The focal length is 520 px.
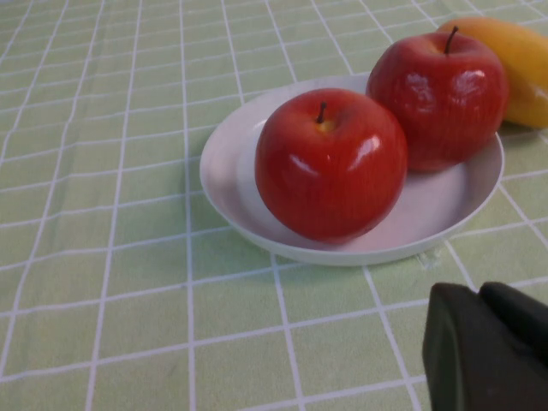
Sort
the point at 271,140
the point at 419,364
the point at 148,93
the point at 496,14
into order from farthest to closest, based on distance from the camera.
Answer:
the point at 496,14 → the point at 148,93 → the point at 271,140 → the point at 419,364

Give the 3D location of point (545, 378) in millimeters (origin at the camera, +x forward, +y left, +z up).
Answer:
(72, -38, -22)

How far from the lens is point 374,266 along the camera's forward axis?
0.283 meters

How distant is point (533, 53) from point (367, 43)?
0.178m

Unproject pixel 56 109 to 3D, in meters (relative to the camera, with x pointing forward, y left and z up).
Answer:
(0.454, 0.186, 0.094)

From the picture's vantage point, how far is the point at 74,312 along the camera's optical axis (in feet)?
0.928

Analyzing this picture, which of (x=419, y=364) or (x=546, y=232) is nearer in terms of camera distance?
(x=419, y=364)

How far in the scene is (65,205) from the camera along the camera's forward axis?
0.353 metres

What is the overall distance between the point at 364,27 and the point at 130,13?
0.276m

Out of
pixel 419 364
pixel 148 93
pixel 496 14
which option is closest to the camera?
pixel 419 364

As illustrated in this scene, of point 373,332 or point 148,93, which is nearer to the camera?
point 373,332

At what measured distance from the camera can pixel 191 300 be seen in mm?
281

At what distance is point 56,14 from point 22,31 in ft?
0.162

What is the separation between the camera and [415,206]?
31.0cm

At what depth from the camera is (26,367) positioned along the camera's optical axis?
26.1 centimetres

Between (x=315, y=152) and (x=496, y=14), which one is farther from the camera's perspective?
(x=496, y=14)

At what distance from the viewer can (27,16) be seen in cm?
63.7

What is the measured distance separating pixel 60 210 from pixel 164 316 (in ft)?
0.419

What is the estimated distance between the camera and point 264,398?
0.769 feet

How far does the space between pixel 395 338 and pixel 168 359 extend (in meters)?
0.110

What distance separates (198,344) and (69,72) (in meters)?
0.357

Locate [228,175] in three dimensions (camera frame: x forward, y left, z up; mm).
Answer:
(348, 29, 28)

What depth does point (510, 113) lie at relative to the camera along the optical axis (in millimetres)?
342
